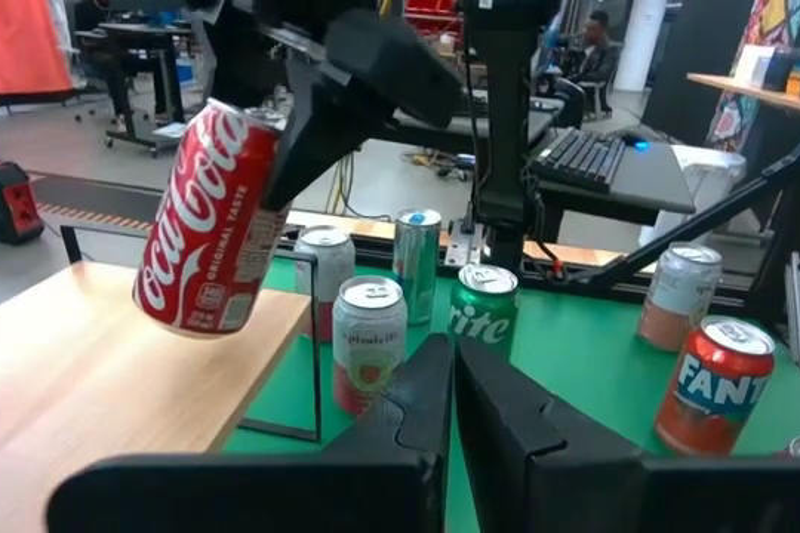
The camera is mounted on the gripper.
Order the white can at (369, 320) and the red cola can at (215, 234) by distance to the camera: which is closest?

red cola can

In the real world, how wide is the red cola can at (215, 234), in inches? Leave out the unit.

2.4

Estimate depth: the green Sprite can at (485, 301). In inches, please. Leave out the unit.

17.0

